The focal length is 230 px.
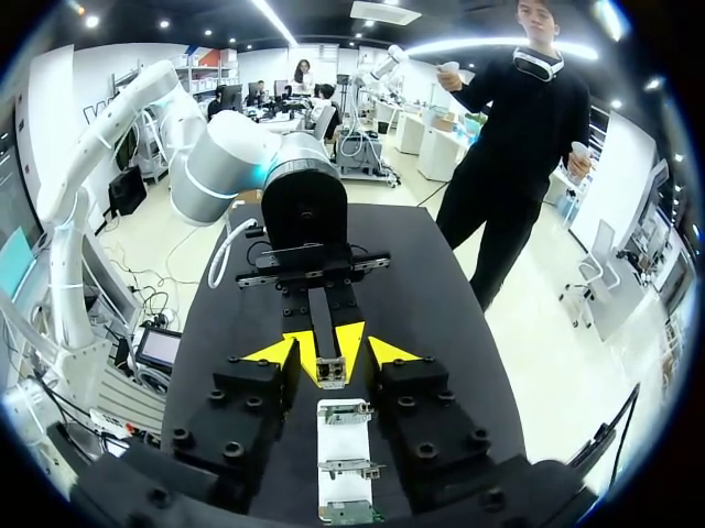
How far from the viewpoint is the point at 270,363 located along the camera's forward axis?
87 mm

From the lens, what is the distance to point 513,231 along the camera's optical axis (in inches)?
29.81

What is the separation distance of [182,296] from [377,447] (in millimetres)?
1544

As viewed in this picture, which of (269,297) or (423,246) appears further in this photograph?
(423,246)

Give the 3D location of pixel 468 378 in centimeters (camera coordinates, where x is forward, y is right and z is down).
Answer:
(35.3, 24.9, 23.6)

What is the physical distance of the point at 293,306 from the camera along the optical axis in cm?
17.2

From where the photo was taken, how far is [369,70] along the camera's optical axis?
1610 millimetres

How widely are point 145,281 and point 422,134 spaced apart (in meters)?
4.15

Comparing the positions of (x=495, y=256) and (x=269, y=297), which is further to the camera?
(x=495, y=256)

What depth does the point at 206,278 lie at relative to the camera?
506 mm

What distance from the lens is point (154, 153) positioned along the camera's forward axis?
8.042ft

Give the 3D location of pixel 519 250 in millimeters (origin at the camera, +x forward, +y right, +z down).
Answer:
(808, 797, -29)

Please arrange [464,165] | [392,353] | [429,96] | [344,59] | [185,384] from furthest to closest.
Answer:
[429,96], [344,59], [464,165], [185,384], [392,353]

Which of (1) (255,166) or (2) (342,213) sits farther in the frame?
(1) (255,166)

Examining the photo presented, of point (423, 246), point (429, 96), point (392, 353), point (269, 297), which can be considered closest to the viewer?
point (392, 353)

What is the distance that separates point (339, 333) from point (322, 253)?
69mm

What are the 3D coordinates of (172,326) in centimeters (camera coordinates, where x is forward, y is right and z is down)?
(115.0, -105.6, 44.0)

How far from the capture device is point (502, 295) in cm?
149.6

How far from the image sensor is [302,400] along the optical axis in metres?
0.33

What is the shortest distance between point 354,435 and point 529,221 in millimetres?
953

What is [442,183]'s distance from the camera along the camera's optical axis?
9.665ft

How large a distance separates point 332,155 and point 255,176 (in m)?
2.60

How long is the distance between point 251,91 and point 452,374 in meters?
3.59
